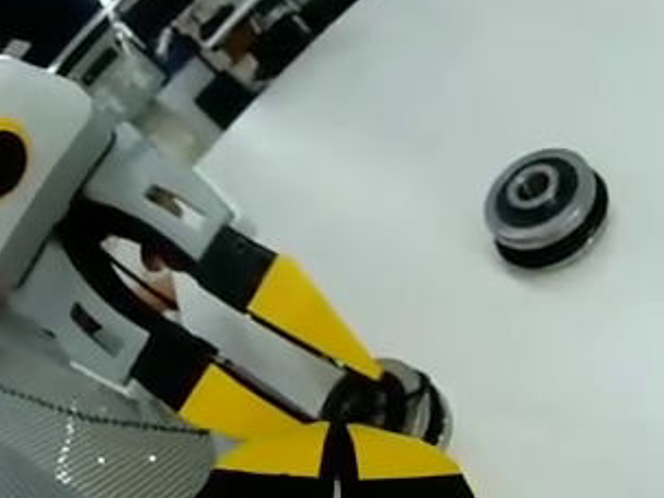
- Which of these two is further from the camera: point (368, 171), point (413, 258)?
A: point (368, 171) B: point (413, 258)
- A
- What's the depth to point (254, 180)?
A: 16 in B: 32 in
- A
- So how far away from us is point (73, 62) in this picture?
A: 334 in B: 154 in
- B
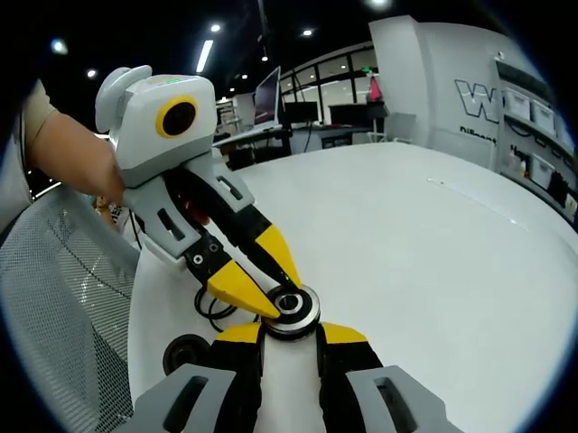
- Which of these two is further from the camera: point (361, 98), point (302, 169)?
A: point (361, 98) B: point (302, 169)
- A
- What's the depth to point (396, 216)?
A: 5 in B: 9 in C: 3 in D: 1 in
- B
- So how far away from us is point (208, 249) in this picture in inches? A rough figure will do.
- 4 in.
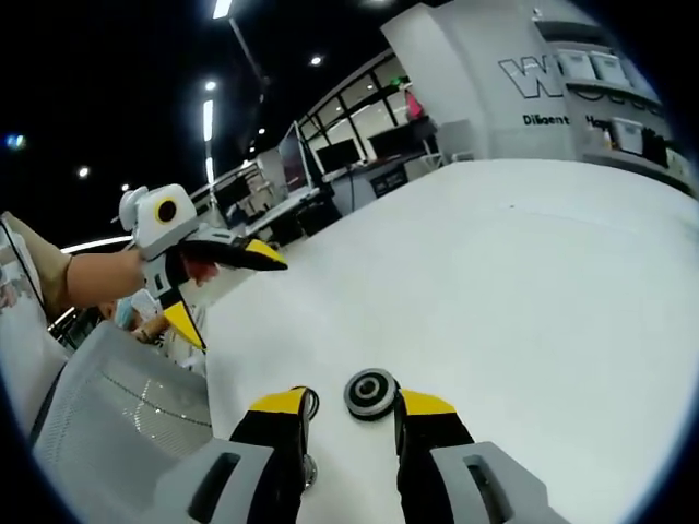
- Which of these two is further from the camera: point (493, 116), point (336, 145)?
A: point (493, 116) B: point (336, 145)
- B
- What's the depth to point (402, 402)?
A: 1 in B: 4 in C: 2 in
- B
- So how far away from us is point (411, 116) in this picture?
A: 71 in B: 740 in C: 155 in D: 339 in
- A
